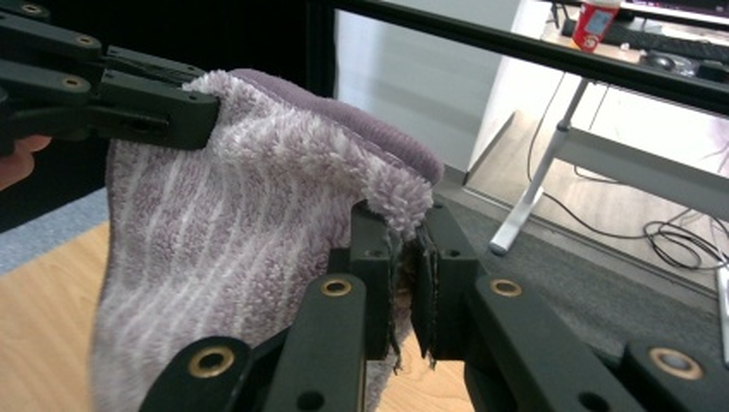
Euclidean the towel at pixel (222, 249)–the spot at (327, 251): 5.0 cm
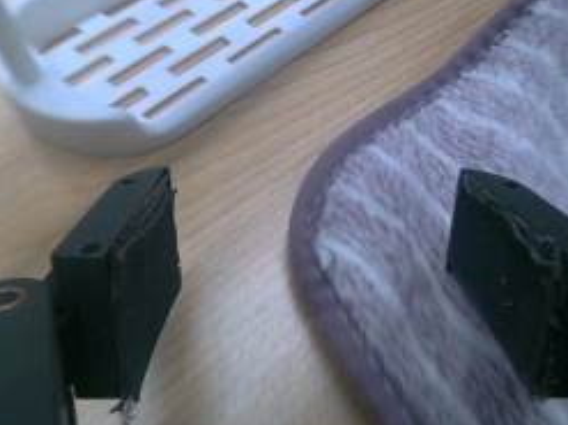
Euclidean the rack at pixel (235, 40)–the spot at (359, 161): 6.5 cm
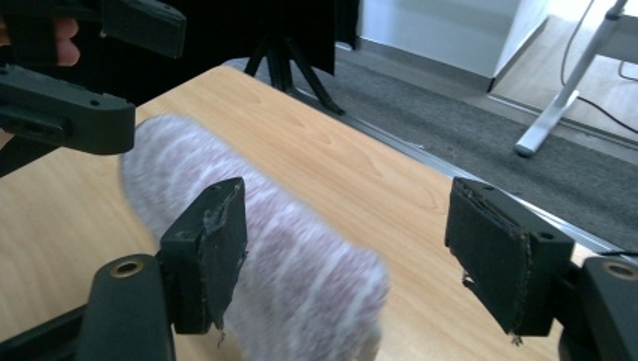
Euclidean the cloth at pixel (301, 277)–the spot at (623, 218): 135.3 cm
